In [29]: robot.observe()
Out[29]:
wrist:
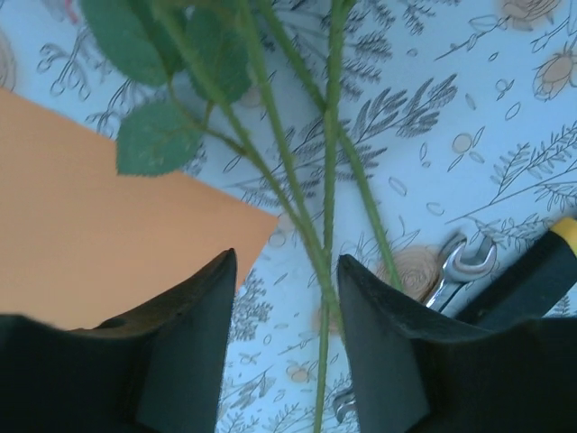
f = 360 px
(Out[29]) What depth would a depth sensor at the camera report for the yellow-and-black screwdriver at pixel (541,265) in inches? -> ~7.3 in
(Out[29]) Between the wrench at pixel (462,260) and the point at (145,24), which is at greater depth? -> The wrench at pixel (462,260)
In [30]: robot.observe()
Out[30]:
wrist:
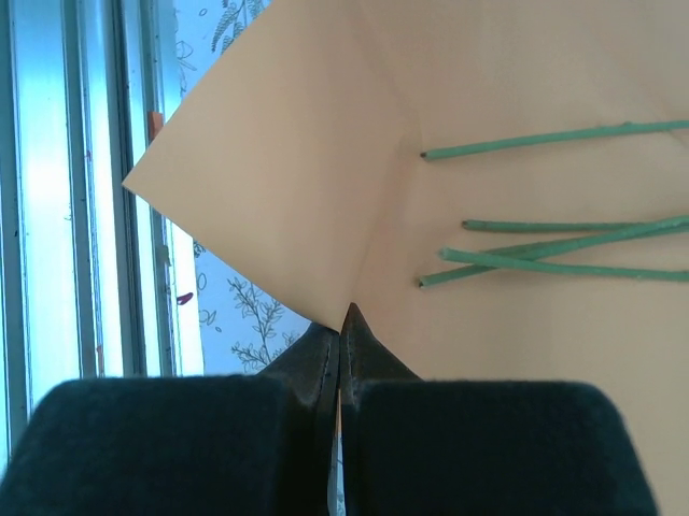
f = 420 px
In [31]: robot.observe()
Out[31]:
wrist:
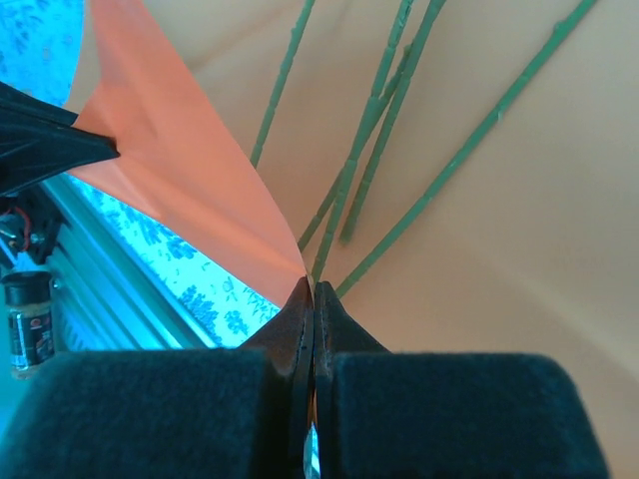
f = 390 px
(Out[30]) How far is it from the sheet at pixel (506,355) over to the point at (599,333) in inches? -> ~2.4 in
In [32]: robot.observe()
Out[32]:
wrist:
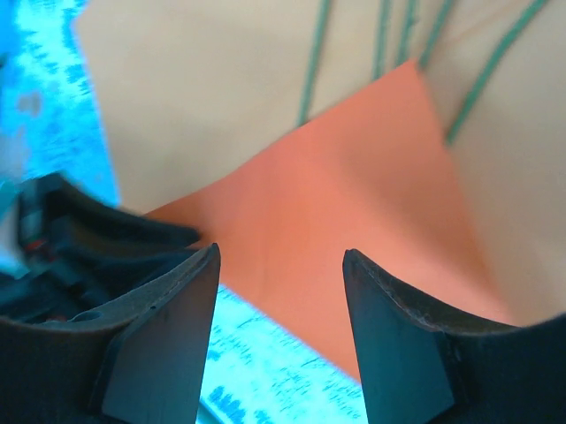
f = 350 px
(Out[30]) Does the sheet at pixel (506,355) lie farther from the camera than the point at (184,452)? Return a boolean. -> True
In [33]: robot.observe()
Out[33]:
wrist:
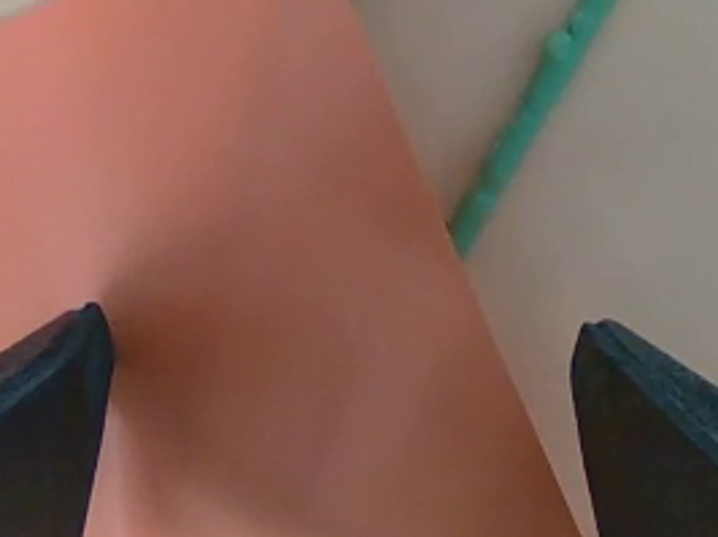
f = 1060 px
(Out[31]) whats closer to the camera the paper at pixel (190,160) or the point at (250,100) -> The paper at pixel (190,160)
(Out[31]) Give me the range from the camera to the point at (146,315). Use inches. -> ~13.5 in
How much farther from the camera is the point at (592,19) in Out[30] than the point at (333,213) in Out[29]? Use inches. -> 3.6 in
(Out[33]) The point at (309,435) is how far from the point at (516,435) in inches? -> ~1.2 in
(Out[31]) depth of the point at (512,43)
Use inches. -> ~7.1 in
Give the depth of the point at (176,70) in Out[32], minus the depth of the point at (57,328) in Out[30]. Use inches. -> 5.0 in
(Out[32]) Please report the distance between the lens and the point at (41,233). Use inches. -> ~7.9 in
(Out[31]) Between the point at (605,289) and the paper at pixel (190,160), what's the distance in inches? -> ~7.9 in
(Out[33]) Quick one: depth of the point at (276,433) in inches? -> ~6.2 in
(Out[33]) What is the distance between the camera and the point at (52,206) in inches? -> ~6.0 in
